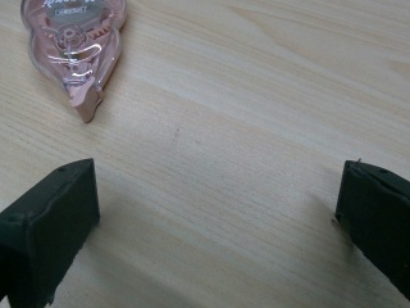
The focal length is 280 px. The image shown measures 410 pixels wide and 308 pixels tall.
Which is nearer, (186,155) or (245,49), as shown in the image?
(186,155)

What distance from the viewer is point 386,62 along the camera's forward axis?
13.9 centimetres

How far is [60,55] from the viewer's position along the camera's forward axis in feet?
0.391

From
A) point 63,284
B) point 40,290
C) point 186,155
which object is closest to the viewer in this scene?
point 40,290

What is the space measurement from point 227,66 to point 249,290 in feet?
0.317

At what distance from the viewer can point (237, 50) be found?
0.457 ft

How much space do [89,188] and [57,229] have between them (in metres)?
0.018

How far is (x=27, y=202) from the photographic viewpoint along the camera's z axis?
0.059 meters

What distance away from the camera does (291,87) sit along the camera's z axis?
129 mm

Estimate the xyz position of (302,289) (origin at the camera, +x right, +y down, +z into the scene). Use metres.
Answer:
(0.031, 0.043, 0.090)

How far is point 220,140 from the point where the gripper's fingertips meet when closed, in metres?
0.012

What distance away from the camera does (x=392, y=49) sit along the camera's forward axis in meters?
0.144

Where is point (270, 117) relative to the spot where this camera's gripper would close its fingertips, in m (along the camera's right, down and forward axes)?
(0.024, -0.022, 0.008)

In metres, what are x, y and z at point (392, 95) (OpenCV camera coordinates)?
(0.085, -0.026, 0.129)

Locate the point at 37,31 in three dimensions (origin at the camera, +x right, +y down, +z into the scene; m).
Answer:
(-0.078, -0.057, 0.125)

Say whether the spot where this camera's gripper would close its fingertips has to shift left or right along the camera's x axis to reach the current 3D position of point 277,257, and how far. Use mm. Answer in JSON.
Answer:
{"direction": "right", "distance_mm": 20}

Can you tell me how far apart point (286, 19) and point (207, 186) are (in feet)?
0.348

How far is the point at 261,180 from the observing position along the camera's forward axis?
0.107 m

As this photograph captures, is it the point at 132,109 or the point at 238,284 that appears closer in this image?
the point at 238,284

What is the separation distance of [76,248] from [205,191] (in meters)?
0.048

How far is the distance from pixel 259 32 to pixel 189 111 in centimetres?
6.2

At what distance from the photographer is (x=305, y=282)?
0.298 feet

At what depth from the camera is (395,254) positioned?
6.6 cm

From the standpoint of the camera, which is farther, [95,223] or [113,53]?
[113,53]

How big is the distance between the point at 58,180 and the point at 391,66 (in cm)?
15.3

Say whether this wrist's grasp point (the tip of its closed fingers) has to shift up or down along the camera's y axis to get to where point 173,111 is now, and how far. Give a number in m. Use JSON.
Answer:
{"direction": "up", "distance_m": 0.025}

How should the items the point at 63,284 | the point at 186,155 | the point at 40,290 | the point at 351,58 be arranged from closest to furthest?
the point at 40,290, the point at 63,284, the point at 186,155, the point at 351,58
